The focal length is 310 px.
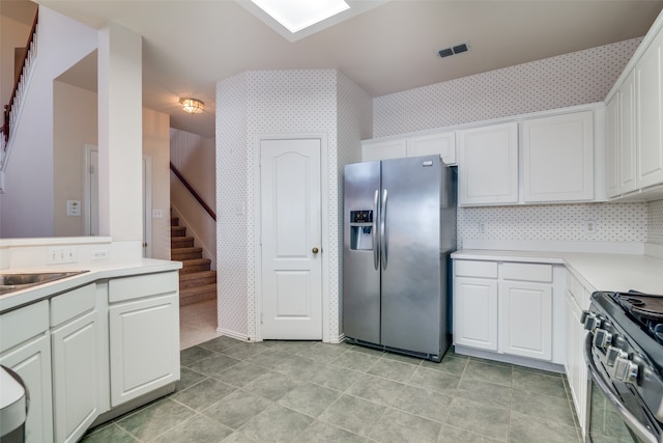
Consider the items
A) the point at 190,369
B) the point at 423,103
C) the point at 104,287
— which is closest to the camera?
the point at 104,287

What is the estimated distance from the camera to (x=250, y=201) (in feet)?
10.4

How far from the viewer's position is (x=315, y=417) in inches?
74.5

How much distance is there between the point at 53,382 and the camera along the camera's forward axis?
1390 mm

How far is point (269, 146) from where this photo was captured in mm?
3152

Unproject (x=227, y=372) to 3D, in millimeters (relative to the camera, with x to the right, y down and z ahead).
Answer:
(-830, 1206, 2469)

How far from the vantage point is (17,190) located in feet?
12.5

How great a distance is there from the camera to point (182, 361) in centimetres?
267

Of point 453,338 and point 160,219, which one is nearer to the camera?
point 453,338

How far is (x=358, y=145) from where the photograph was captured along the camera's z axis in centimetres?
354

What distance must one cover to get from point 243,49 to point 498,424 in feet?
11.1

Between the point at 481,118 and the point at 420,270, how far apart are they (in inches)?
70.7

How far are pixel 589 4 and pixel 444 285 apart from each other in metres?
2.32

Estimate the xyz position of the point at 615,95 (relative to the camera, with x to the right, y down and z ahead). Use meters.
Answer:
(2.01, -0.88, 2.19)

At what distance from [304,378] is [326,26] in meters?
2.53

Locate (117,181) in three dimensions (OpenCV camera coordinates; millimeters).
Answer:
(-1632, -308, 2361)

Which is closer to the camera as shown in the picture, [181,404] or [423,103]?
[181,404]

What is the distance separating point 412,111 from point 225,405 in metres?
3.39

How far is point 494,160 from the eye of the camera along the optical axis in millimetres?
2842

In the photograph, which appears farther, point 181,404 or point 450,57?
point 450,57

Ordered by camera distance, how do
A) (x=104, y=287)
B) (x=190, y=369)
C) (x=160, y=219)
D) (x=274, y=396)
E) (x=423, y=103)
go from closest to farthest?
1. (x=104, y=287)
2. (x=274, y=396)
3. (x=190, y=369)
4. (x=423, y=103)
5. (x=160, y=219)

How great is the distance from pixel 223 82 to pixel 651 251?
4157 millimetres

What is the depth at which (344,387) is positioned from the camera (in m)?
2.23
